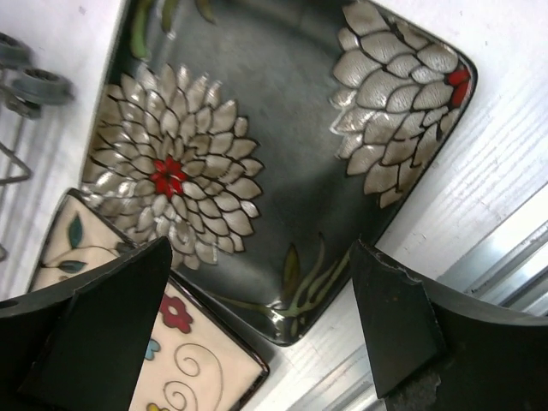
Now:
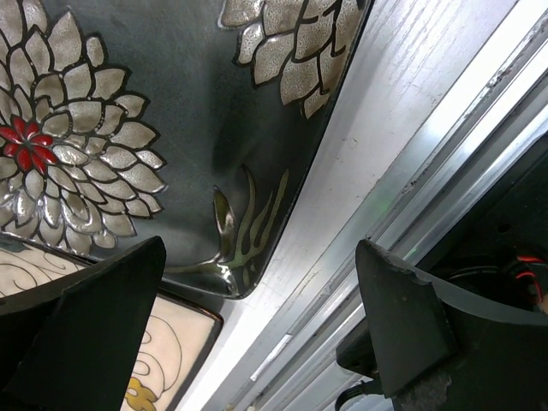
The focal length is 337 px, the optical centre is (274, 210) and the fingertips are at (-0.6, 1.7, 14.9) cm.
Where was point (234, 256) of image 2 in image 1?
[289, 306]
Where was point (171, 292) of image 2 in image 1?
[230, 327]
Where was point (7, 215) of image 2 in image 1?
[132, 221]
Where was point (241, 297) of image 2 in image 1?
[284, 346]
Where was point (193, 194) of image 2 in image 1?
[273, 245]
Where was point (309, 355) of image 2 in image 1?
out of view
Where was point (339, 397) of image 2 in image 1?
out of view
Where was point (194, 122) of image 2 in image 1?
[292, 190]
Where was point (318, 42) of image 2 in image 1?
[402, 156]
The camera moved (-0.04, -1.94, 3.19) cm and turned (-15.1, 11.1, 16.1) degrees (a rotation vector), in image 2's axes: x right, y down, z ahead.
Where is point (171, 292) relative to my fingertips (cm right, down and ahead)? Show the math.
Same point in image 1: (230, 327)
Lens distortion: small
Corrected for the turn = (230, 327) rotated by (15.1, -11.1, -16.1) degrees = (188, 253)
Shift in y = 253 − 292 = -39 px
Pixels from centre = 253 − 210 = 43 px
Depth = (focal length × move down − pixels from centre × move ahead) ÷ shift = (337 × (-1.94) − 43 × 3.19) ÷ (-39) = (-653.78 − 137.17) ÷ (-39) = -790.95 ÷ (-39) = 20.3 cm
Right of the camera = (x − centre x) × depth ÷ focal length = (171 − 274) × 20.3 ÷ 337 = -6.2 cm
Down from the camera = (y − centre y) × depth ÷ focal length = (292 − 210) × 20.3 ÷ 337 = 4.9 cm
Offset = (right, down, depth) − fingertips = (-6.2, 4.9, 20.3) − (-0.6, 1.7, 14.9) = (-5.6, 3.2, 5.4) cm
Between the fingers? no
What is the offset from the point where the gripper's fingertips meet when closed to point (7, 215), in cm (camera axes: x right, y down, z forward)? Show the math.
Same point in image 1: (132, 221)
Lens distortion: too large to triangulate
Estimated depth ≈ 18.3 cm
Right of the camera ≈ -14.8 cm
Down from the camera ≈ 0.3 cm
Offset = (right, down, depth) − fingertips = (-14.8, 0.3, 18.3) − (-0.6, 1.7, 14.9) = (-14.2, -1.4, 3.4) cm
Between the fingers? no
